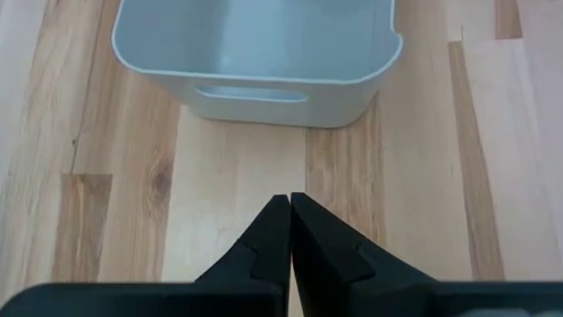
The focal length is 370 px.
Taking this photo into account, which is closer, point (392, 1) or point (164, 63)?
point (392, 1)

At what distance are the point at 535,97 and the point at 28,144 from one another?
13.32 inches

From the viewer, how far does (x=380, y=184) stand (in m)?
0.223

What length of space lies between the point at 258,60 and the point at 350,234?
0.638 ft

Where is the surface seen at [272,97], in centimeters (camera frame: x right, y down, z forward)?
(-0.5, -3.2, 19.4)

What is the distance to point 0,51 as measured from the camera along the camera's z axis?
0.917 feet

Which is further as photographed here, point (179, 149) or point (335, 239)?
point (179, 149)

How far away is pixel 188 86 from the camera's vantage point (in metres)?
0.179

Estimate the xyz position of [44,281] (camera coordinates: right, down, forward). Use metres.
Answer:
(-0.155, 0.080, 0.230)

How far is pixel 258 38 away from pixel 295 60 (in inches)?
1.29

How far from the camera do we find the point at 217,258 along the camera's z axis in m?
0.223

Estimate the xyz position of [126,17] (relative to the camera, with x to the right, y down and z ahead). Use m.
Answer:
(-0.079, -0.071, 0.178)

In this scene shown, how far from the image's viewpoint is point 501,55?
235 mm

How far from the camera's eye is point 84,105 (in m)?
0.259

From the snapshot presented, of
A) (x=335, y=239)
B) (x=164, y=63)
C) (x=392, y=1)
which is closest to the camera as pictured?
(x=335, y=239)

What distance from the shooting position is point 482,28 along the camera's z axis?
0.789ft

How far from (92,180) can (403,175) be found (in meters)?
0.203

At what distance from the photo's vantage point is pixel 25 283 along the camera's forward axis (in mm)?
231

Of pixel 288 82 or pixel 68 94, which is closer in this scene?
pixel 288 82

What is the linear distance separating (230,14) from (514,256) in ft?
0.763

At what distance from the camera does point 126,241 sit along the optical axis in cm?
23.1

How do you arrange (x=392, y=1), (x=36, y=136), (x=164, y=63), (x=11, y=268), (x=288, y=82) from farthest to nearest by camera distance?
(x=36, y=136) > (x=11, y=268) > (x=164, y=63) > (x=392, y=1) > (x=288, y=82)

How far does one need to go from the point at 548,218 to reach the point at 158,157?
9.12 inches
